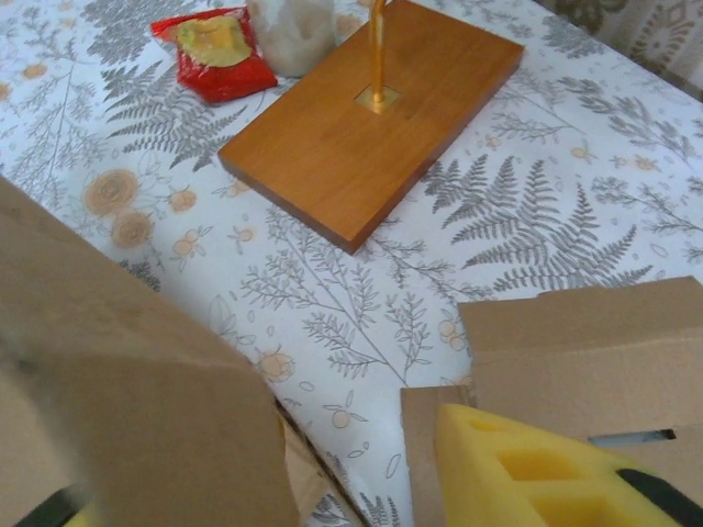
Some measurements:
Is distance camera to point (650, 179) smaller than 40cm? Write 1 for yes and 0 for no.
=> 1
